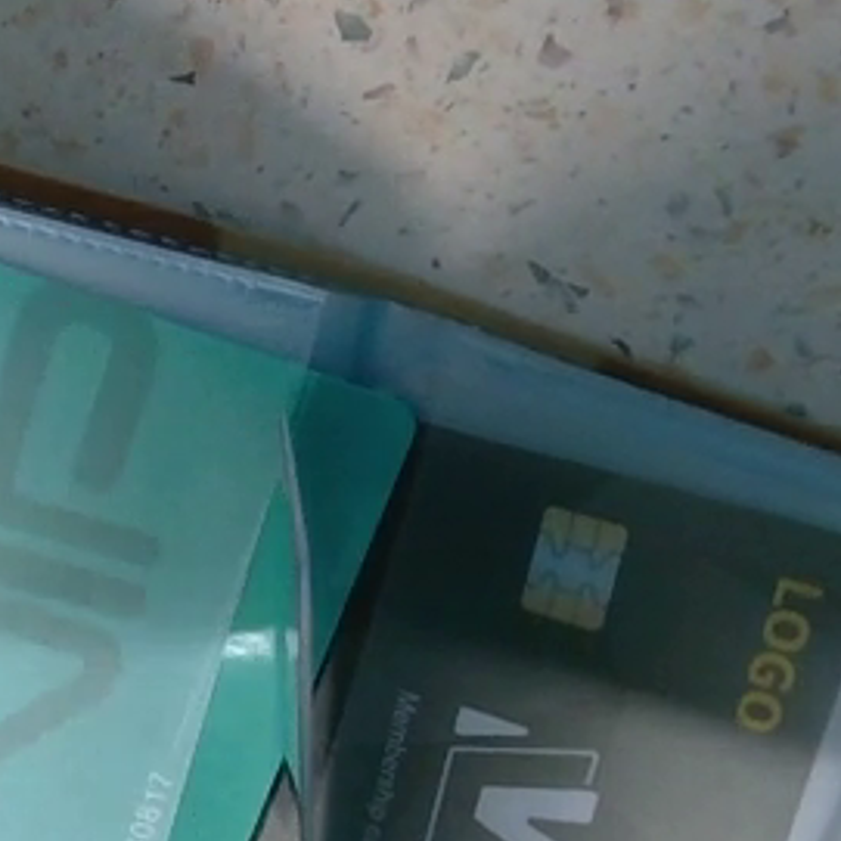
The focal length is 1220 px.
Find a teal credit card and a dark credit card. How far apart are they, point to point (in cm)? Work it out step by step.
Teal credit card: pixel (51, 473), depth ≈ 11.7 cm
Dark credit card: pixel (588, 674), depth ≈ 11.7 cm
Offset across the image ≈ 5.5 cm
Depth offset = 11.7 − 11.7 = 0.0 cm
Distance = √(offset across the image² + depth offset²) = √(5.5² + 0.0²) = 5.5 cm
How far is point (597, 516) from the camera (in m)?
0.11
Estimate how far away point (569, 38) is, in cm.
11.9
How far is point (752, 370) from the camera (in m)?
0.12
